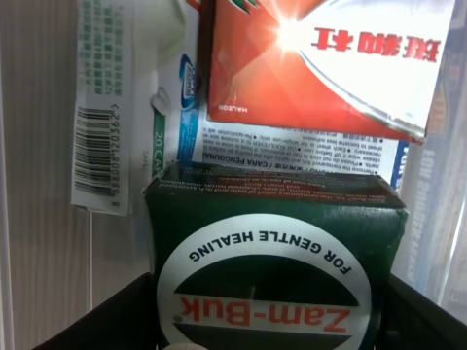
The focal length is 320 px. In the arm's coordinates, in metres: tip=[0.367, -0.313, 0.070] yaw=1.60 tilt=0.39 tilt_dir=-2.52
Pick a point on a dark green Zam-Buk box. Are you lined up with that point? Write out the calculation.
Dark green Zam-Buk box: pixel (277, 241)
Going straight down, the gripper lands at: (255, 287)
Gap right in the picture ≈ 0.009 m
Gap up in the picture ≈ 0.021 m
Picture right, in the arm's axes = (cos(yaw), sin(yaw)) = (cos(1.60), sin(1.60)) = (-0.029, 1.000)
Picture up, in the arm's axes = (-sin(yaw), cos(yaw)) = (-1.000, -0.029)
Move = gap right × picture right + gap up × picture up = 0.009 × (-0.029, 1.000) + 0.021 × (-1.000, -0.029) = (-0.021, 0.008) m
Target = tip + move = (0.367, -0.313) + (-0.021, 0.008) = (0.346, -0.305) m
Length of the move = √((-0.021)² + 0.008²) = 0.022 m
Lined up (within 0.02 m)? 0.022 ≥ 0.02, so no
